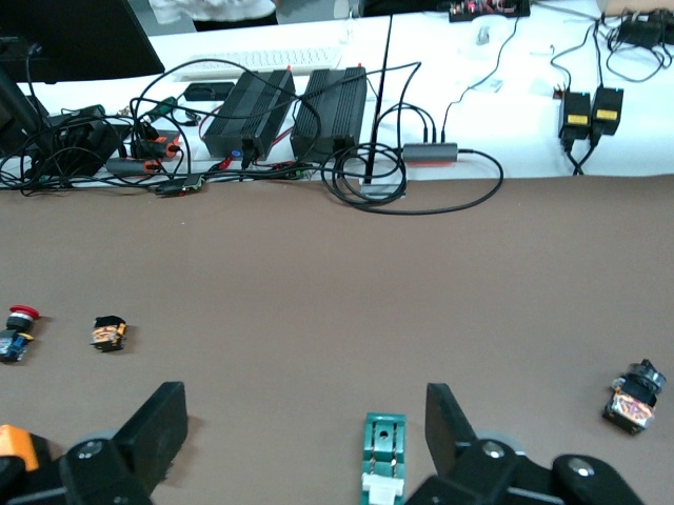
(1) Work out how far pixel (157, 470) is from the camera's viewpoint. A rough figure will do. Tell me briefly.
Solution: Somewhere near 13 centimetres.
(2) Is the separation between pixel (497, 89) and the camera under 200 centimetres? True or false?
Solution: True.
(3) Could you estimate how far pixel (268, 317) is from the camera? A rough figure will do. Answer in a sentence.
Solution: That's 58 centimetres.
